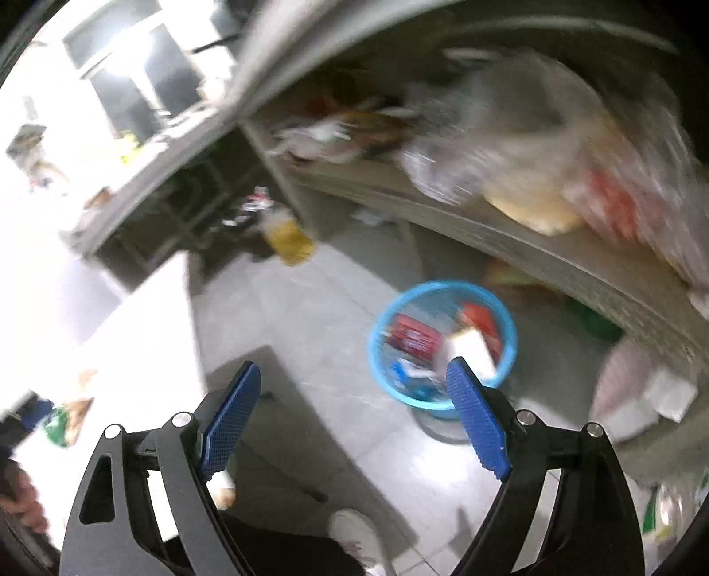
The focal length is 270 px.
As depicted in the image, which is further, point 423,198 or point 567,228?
point 423,198

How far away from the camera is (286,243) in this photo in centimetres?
116.4

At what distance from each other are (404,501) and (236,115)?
4.252 ft

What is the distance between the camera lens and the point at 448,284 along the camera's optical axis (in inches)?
19.69

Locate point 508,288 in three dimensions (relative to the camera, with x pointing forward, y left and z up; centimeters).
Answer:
(61.4, -40.3, 1.1)

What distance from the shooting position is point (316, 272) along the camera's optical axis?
1.116 metres

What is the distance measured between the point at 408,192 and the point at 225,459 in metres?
0.508

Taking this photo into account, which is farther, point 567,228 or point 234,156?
point 234,156

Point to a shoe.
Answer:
[355,532]

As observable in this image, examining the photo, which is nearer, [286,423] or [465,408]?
[465,408]

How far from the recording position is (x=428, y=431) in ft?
1.731

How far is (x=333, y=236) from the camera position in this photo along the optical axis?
1.257m

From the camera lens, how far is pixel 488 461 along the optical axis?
0.213ft

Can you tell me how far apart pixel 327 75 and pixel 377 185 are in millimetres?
739

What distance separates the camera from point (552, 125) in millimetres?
216

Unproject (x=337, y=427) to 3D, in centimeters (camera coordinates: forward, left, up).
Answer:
(62.4, 3.4, -33.8)

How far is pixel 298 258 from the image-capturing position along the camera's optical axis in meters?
1.213

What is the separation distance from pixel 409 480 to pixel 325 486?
0.201 metres

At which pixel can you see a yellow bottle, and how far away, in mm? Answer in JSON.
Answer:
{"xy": [288, 239], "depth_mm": 1159}

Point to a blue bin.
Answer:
[443,346]
